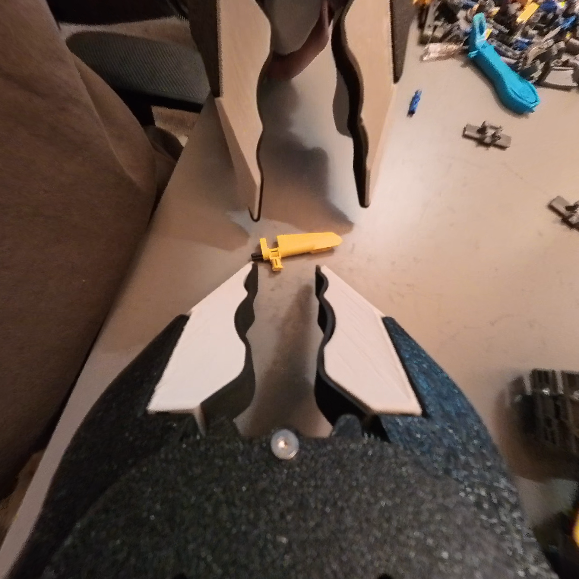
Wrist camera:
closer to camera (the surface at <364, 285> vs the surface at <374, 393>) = The surface at <374, 393>
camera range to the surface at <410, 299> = 0.164 m
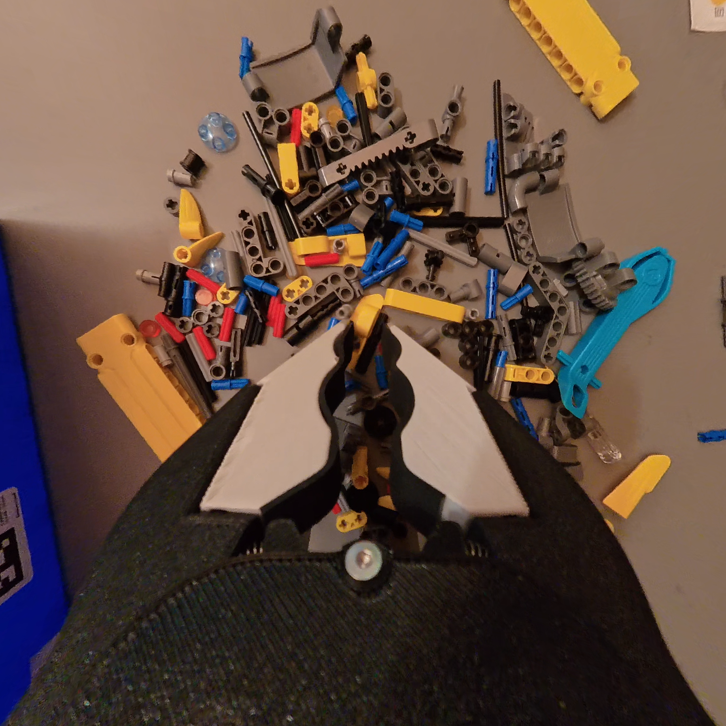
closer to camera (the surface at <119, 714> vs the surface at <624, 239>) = The surface at <119, 714>
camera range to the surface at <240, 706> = 0.039 m
